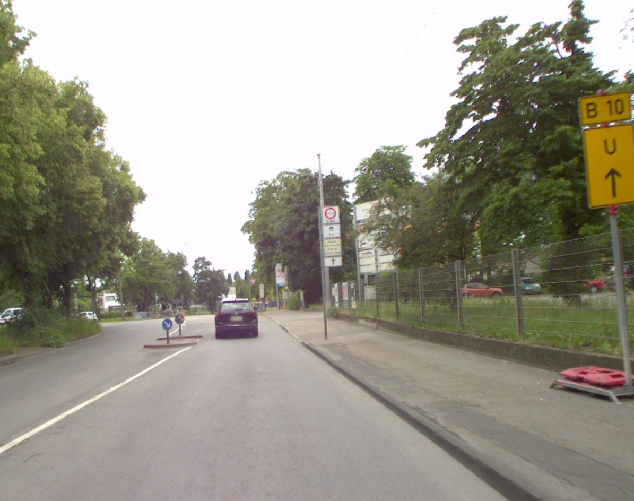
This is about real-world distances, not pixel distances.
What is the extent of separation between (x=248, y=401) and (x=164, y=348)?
989 centimetres

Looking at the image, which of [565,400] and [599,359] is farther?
[599,359]

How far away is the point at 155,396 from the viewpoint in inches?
327

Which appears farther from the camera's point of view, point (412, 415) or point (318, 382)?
point (318, 382)

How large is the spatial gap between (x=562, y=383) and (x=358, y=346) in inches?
291

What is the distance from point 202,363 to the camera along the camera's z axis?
505 inches

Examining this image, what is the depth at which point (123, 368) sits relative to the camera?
12.1m

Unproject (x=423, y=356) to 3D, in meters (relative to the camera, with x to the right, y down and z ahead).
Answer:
(2.19, 2.31, 11.59)

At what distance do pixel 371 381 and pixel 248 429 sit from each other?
3401 millimetres

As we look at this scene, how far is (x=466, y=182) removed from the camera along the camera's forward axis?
15461 millimetres

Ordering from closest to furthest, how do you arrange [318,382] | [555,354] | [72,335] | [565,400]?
[565,400], [555,354], [318,382], [72,335]

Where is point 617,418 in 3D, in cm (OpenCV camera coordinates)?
(302, 175, 583)

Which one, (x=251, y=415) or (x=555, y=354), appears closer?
(x=251, y=415)

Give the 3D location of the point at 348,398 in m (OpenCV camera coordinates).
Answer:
(0.44, 2.30, 8.09)

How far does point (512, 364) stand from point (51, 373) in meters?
9.97

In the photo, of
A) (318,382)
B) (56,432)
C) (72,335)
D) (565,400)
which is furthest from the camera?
(72,335)

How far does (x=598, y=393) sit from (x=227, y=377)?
6.46 meters

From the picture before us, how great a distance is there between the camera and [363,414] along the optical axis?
273 inches

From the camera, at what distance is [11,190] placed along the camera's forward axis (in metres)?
13.8

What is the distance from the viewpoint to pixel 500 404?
6794 mm

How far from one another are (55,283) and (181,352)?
18.1m

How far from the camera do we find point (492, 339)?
1065 centimetres

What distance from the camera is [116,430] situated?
603cm
